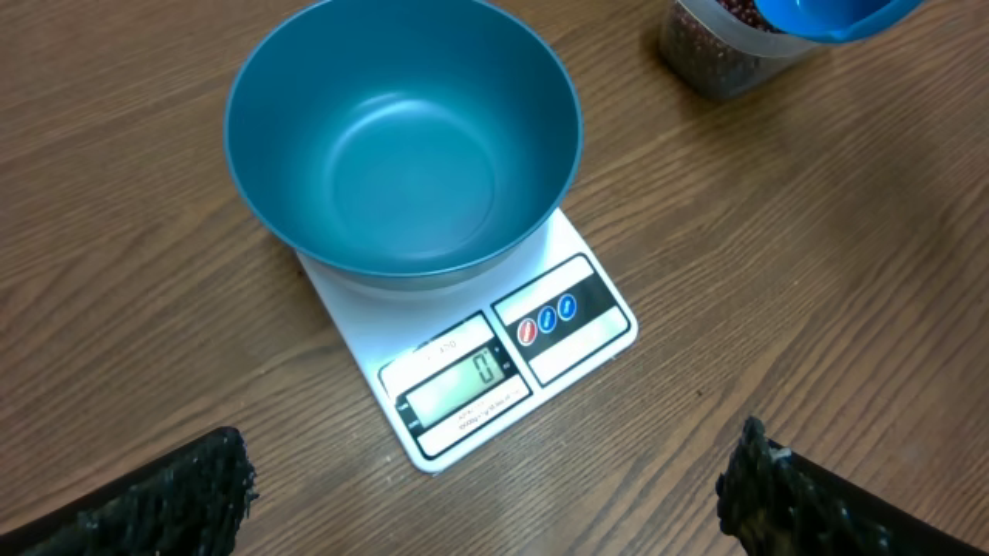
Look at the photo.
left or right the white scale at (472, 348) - left
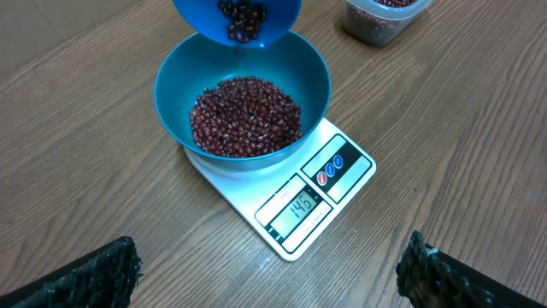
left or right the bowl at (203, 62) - left
